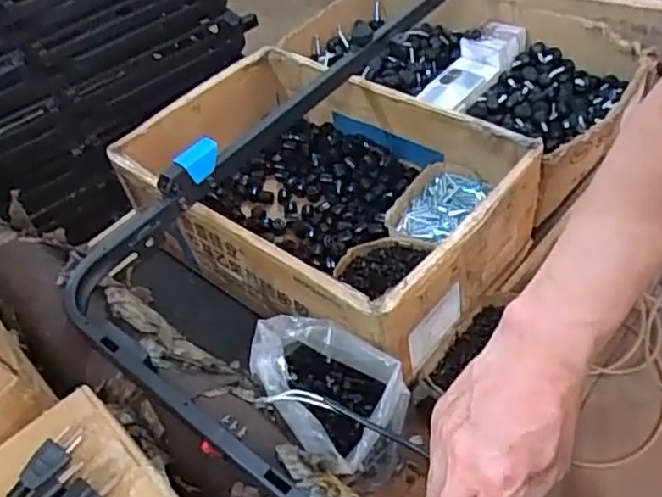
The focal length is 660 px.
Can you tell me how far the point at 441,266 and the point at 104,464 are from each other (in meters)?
0.40

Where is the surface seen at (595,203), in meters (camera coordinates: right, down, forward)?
(0.170, -0.029, 0.421)

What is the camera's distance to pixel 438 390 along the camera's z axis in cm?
79.2

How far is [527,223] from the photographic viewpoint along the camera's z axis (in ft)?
2.89

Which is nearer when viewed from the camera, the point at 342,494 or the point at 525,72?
the point at 342,494

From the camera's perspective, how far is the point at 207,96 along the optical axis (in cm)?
111.9

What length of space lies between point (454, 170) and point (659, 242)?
575 millimetres

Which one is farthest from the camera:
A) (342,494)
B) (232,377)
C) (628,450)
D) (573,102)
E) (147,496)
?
(628,450)

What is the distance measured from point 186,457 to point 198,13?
152.8 cm

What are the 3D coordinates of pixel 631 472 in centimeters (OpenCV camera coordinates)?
(62.5, 46.7, 136.3)

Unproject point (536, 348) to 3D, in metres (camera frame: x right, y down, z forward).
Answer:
(0.133, 0.065, 0.425)

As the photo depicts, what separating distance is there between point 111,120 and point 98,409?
53.40 inches

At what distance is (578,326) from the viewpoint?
41.6 cm

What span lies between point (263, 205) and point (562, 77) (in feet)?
1.81

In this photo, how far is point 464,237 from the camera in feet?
2.45

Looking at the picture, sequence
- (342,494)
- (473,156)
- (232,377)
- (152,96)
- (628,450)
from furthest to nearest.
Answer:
(152,96)
(628,450)
(473,156)
(232,377)
(342,494)

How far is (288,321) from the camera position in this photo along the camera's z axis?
726 millimetres

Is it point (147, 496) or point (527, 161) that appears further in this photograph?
point (527, 161)

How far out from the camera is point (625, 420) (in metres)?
1.49

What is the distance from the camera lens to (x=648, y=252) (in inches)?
15.85

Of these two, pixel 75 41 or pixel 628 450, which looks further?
pixel 75 41

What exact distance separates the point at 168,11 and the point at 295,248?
105.0 cm

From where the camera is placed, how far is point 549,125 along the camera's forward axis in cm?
106.7
